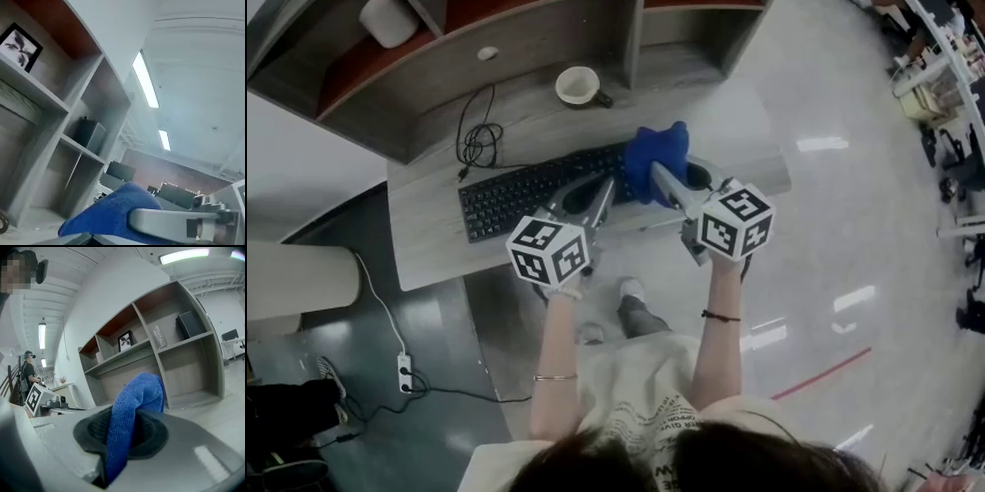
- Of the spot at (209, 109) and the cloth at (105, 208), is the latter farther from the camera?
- no
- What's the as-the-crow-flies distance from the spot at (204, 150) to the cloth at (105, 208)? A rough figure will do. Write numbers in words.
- four hundred seventy-five centimetres
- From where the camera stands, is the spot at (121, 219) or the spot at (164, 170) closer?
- the spot at (121, 219)
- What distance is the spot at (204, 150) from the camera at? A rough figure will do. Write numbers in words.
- four hundred twelve centimetres
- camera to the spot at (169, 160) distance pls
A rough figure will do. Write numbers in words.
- five hundred thirty centimetres
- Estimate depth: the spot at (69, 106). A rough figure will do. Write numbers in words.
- thirty-six centimetres
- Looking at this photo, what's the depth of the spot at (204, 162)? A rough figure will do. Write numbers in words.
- four hundred seventy-six centimetres
